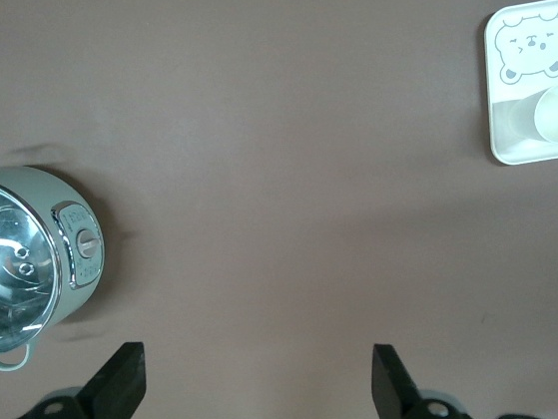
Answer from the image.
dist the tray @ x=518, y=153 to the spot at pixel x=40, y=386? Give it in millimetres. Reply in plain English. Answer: As the crow flies, the tray @ x=518, y=153 to the spot at pixel x=40, y=386 is 876 millimetres.
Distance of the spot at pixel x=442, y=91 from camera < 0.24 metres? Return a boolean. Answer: False
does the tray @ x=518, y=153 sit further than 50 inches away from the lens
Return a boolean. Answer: False
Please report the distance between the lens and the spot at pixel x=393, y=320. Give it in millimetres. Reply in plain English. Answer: The z-distance from the camera to the spot at pixel x=393, y=320 is 626 millimetres.
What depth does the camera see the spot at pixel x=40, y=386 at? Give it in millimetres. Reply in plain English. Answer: Measured from the camera, the spot at pixel x=40, y=386 is 666 millimetres away.
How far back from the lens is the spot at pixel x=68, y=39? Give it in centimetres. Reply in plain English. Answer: The spot at pixel x=68, y=39 appears at a camera distance of 57.5 centimetres.
